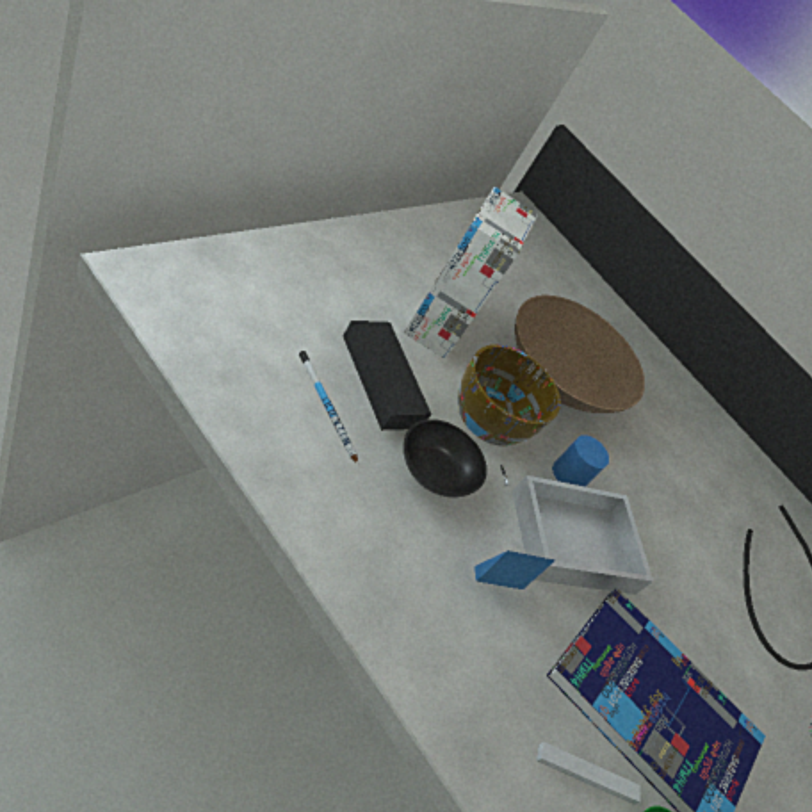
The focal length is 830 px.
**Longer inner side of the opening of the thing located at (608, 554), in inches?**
About 4.5in.

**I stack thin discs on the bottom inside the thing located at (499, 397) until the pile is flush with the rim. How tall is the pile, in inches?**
About 2.1in.

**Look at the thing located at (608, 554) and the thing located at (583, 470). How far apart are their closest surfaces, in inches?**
About 0.6in.

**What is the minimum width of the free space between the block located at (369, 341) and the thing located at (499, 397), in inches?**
About 1.8in.

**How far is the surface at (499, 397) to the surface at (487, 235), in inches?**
About 7.4in.

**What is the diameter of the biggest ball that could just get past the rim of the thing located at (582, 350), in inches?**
About 6.8in.

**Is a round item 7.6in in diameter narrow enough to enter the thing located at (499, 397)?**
Nope.

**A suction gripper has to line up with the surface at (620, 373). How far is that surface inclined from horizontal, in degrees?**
About 49 deg.

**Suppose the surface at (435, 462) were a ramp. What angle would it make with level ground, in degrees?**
About 1 deg.

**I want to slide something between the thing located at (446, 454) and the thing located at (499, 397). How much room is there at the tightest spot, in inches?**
About 1.0in.

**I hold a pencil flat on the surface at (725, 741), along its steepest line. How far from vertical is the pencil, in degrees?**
About 90 deg.

